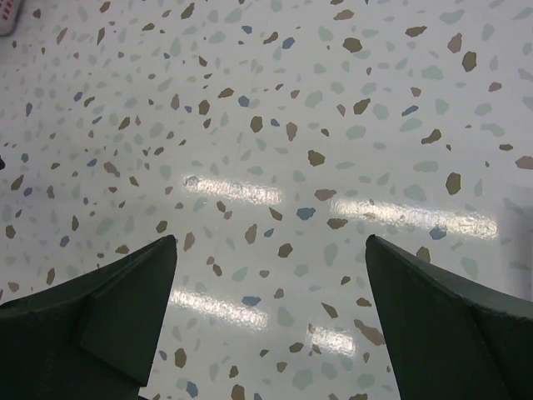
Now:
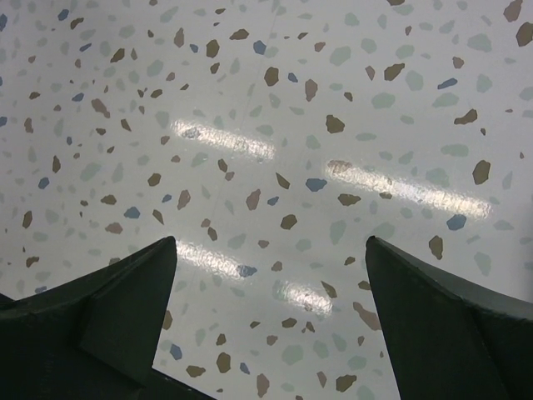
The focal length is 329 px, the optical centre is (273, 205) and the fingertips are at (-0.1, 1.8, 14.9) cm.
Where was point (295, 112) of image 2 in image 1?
[280, 152]
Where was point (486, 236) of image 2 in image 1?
[468, 241]
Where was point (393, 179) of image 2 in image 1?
[374, 199]
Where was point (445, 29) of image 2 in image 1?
[400, 66]
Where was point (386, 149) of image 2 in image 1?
[364, 174]
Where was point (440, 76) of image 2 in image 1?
[402, 105]
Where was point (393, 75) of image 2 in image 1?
[361, 109]
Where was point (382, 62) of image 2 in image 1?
[351, 100]
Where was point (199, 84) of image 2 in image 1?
[195, 138]
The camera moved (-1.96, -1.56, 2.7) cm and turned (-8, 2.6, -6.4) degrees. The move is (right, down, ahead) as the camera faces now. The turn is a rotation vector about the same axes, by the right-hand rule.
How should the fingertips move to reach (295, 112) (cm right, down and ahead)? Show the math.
Match in image 1: (280, 152)
Lens distortion: small
Without the rotation = (280, 152) rotated by (8, -2.6, 6.4) degrees = (274, 104)
Shift in x = 274 - 295 = -21 px
Pixels from centre = 274 - 273 = 1 px
Depth = (focal length * move right - pixels from centre * move ahead) / shift = (329 * (-1.96) - 1 * 2.7) / (-21) = (-644.84 - 2.7) / (-21) = -647.54 / (-21) = 30.8 cm
Right of the camera = (x - centre x) * depth / focal length = (295 - 273) * 30.8 / 329 = 2.1 cm
Down from the camera = (y - centre y) * depth / focal length = (112 - 205) * 30.8 / 329 = -8.7 cm
From the fingertips = (right, down, depth) - fingertips = (2.1, -8.7, 30.8) - (-0.1, 1.8, 14.9) = (2.2, -10.5, 15.9) cm
If I closed now, would that point be between the fingertips? no
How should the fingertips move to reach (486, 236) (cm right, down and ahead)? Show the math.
Match in image 1: (468, 241)
Lens distortion: small
Without the rotation = (468, 241) rotated by (8, -2.6, 6.4) degrees = (444, 215)
Shift in x = 444 - 486 = -42 px
Pixels from centre = 444 - 273 = 171 px
Depth = (focal length * move right - pixels from centre * move ahead) / shift = (329 * (-1.96) - 171 * 2.7) / (-42) = (-644.84 - 461.7) / (-42) = -1106.54 / (-42) = 26.3 cm
Right of the camera ~ 17.3 cm
Down from the camera ~ 2.5 cm
From the fingertips = (right, down, depth) - fingertips = (17.3, 2.5, 26.3) - (-0.1, 1.8, 14.9) = (17.4, 0.7, 11.4) cm
If I closed now, would that point be between the fingertips? no
